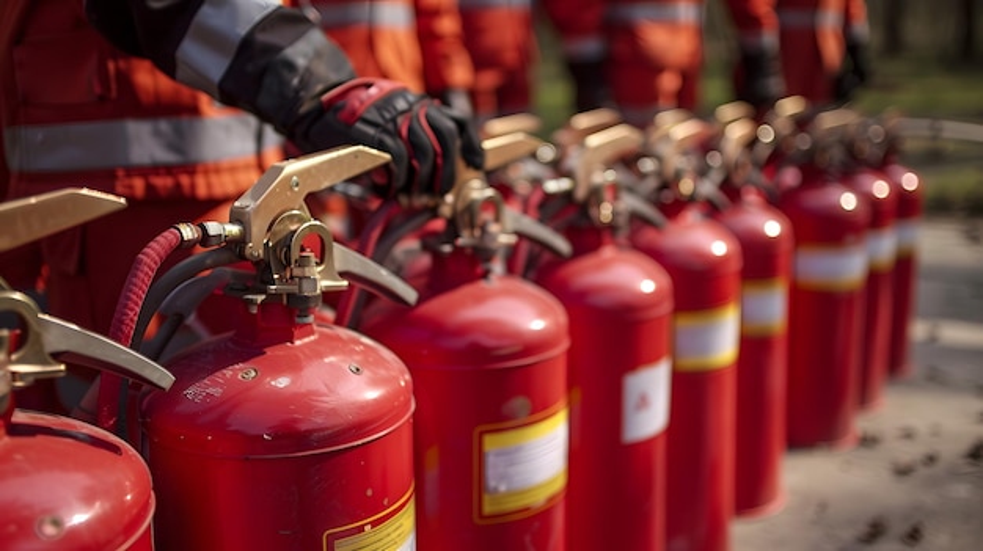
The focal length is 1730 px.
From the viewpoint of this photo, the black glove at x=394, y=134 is 5 ft away.
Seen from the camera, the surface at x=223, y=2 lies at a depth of 5 ft.
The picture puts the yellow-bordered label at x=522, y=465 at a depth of 5 ft.
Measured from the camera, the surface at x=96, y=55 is 5 ft away.
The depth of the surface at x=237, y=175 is 6 ft.
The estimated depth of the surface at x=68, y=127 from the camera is 5 ft.
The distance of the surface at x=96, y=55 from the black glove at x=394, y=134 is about 1 ft.
